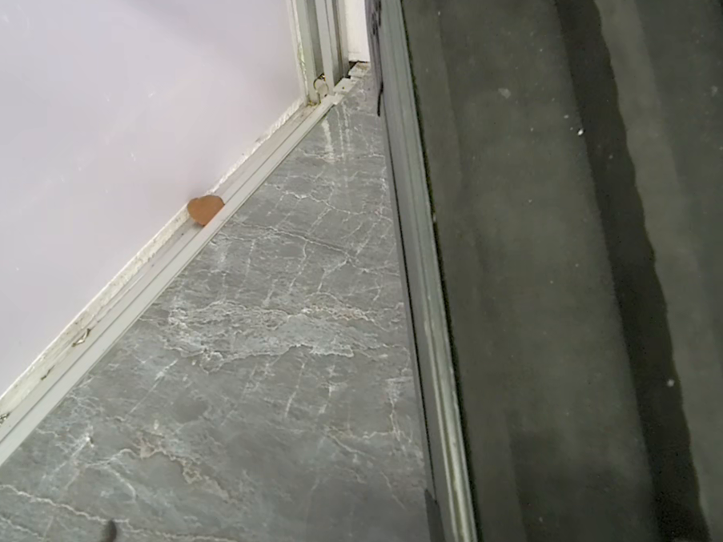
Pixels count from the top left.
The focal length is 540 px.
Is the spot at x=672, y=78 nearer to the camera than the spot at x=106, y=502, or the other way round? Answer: Should be the spot at x=672, y=78.
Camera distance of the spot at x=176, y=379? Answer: It's about 246 mm away.
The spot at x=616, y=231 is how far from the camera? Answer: I'd estimate 140 mm.
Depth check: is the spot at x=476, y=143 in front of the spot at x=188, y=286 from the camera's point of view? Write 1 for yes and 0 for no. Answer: 1
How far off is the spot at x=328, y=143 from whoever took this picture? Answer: Roughly 367 mm.
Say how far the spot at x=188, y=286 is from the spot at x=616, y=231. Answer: roughly 215 mm
